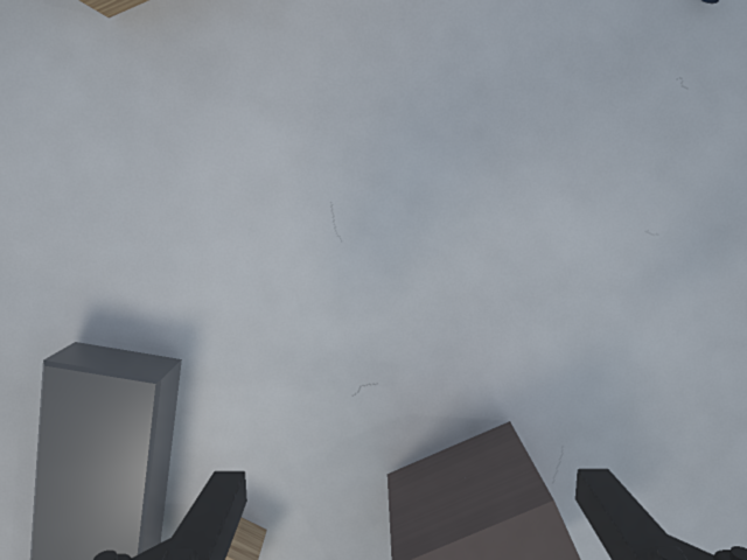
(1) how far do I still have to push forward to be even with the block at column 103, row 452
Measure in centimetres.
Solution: 4.6
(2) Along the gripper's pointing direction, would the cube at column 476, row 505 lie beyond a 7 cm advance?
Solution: no
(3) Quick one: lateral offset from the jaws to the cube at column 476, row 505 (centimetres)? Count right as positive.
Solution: 2.4
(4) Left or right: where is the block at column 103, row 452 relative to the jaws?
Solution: left
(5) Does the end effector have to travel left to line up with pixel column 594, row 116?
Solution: no
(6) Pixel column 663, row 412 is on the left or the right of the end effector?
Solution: right
